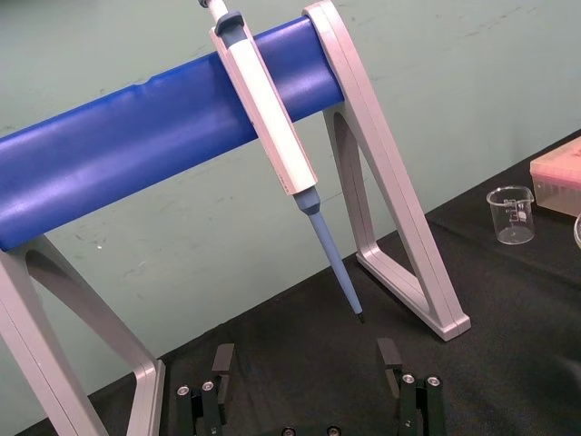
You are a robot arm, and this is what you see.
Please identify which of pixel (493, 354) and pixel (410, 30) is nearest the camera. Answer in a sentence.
Pixel (493, 354) and pixel (410, 30) differ in depth, and the closer of them is pixel (493, 354).
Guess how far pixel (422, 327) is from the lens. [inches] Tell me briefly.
The camera depth at pixel (422, 327) is 11.6 inches.
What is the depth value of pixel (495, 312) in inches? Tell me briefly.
Pixel (495, 312) lies at roughly 10.9 inches from the camera.
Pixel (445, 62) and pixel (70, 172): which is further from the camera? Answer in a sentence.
Depth comparison of pixel (445, 62) and pixel (70, 172): the farther is pixel (445, 62).
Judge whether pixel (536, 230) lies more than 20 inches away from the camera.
No
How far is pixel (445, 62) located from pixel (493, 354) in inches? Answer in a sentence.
Pixel (493, 354) lies at a distance from pixel (445, 62) of about 25.5 inches.
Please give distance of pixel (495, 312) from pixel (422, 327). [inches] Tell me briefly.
Pixel (495, 312) and pixel (422, 327) are 2.2 inches apart.
